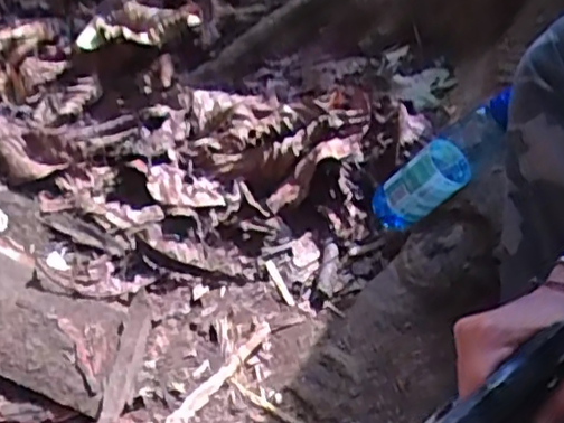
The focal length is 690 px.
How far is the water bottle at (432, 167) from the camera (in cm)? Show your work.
Edge pixels: (371, 210), (510, 99)
Physical size ≈ 20.2 cm
Apparent size = sqrt((510 - 371)^2 + (210 - 99)^2) = 178 px
Distance = focal length * physical size / apparent size = 690 * 20.2 / 178 = 78.3 cm
